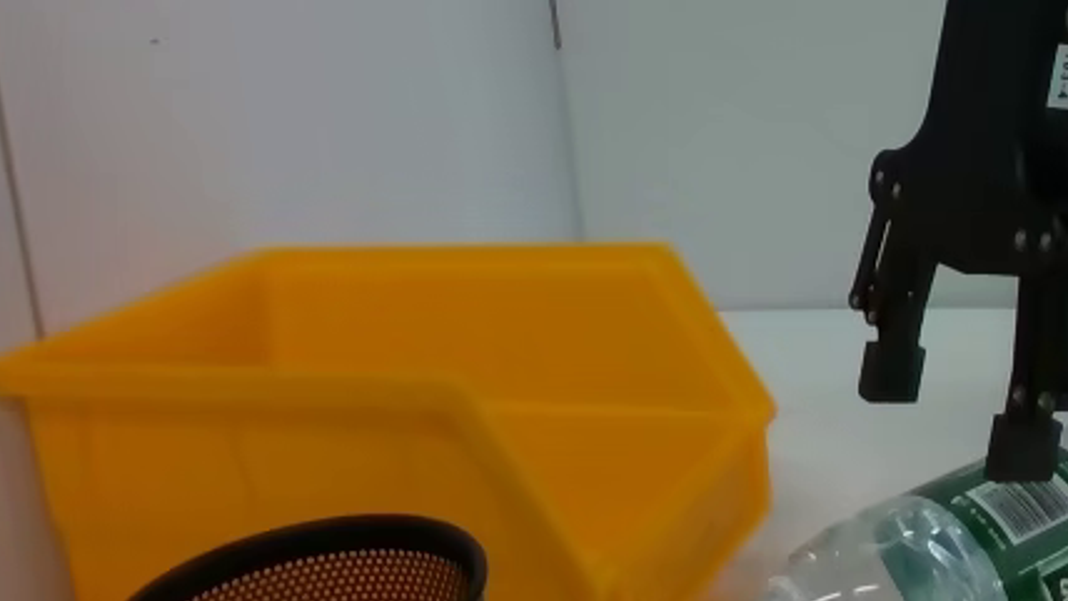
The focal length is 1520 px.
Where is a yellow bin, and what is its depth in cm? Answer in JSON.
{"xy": [550, 400], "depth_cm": 56.3}
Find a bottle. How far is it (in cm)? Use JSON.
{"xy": [939, 594], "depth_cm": 42.1}
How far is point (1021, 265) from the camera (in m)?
0.38
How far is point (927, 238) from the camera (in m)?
0.40
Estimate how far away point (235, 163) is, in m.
0.61
